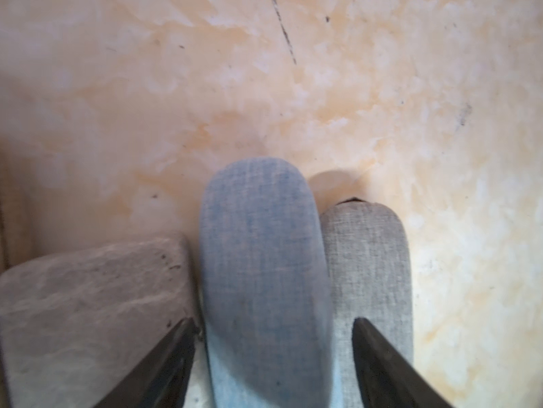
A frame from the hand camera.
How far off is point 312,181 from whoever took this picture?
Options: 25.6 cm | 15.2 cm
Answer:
15.2 cm
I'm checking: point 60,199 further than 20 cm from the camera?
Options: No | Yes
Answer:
No
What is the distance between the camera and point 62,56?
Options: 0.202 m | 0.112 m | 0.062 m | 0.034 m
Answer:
0.112 m
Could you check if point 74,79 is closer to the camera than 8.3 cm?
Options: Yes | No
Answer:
No
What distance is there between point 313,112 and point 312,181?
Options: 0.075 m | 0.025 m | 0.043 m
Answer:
0.043 m
